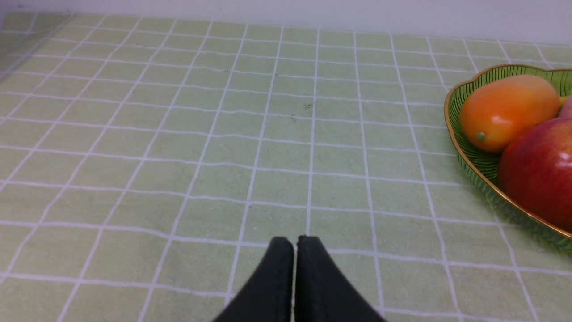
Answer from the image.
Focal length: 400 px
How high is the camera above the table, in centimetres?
24.9
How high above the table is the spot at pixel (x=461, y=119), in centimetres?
3.5
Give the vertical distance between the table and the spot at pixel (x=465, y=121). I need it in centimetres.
3.7
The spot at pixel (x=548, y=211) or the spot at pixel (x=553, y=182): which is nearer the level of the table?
spot at pixel (x=548, y=211)
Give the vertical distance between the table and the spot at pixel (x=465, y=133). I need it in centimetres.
2.7
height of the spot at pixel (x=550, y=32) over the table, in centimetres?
1.5
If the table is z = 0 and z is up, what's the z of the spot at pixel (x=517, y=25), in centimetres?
2.2
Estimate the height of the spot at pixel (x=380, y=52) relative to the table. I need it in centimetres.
0.0
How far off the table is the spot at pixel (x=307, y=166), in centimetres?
0.0
